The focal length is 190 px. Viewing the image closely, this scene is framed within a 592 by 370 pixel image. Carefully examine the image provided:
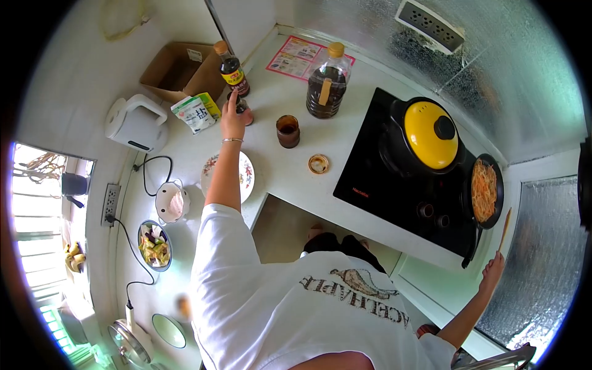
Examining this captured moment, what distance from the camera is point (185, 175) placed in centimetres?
54.6

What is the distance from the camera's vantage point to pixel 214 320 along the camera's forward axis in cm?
15.0

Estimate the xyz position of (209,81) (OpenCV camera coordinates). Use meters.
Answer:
(-0.296, -0.322, 0.472)

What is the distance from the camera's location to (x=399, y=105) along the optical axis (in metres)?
0.39

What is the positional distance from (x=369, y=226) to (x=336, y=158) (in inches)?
8.96

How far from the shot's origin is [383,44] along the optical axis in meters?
0.47

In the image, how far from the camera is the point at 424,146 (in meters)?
0.39

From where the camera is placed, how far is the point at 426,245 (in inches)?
21.27

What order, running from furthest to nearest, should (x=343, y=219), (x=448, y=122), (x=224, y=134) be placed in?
1. (x=343, y=219)
2. (x=224, y=134)
3. (x=448, y=122)

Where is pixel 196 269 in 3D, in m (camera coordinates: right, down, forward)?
(-0.155, 0.120, 0.219)

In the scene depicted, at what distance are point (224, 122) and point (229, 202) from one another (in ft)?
0.67

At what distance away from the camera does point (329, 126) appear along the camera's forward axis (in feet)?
1.85

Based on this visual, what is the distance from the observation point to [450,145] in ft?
1.24

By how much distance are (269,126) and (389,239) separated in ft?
1.69

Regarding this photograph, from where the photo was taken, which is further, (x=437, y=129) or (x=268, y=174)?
(x=268, y=174)

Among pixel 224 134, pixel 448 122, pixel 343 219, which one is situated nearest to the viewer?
pixel 448 122

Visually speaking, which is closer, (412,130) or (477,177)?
(412,130)

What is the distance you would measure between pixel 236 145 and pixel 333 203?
31.0 centimetres

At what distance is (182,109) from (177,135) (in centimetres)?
15.2

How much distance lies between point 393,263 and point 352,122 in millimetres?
1170

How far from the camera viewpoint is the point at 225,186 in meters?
0.36

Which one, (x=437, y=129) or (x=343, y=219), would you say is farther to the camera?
(x=343, y=219)

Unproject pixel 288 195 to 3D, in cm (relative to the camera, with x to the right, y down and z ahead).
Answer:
(-4.7, 3.1, 54.7)
